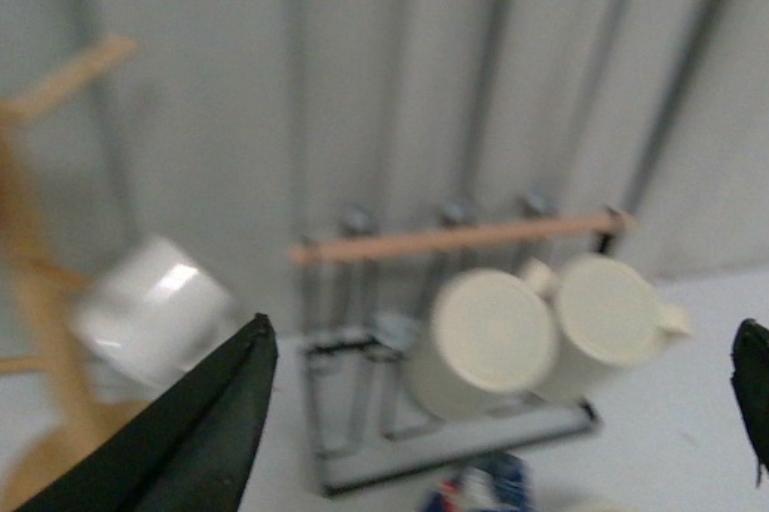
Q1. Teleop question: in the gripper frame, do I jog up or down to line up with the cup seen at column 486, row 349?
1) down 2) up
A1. 1

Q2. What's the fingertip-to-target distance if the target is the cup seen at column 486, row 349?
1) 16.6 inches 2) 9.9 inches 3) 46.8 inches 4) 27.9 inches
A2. 2

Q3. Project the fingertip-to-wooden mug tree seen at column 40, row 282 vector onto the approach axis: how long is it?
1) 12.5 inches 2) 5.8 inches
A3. 2

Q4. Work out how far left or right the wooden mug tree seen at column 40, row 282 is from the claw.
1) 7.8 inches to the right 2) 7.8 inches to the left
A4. 2

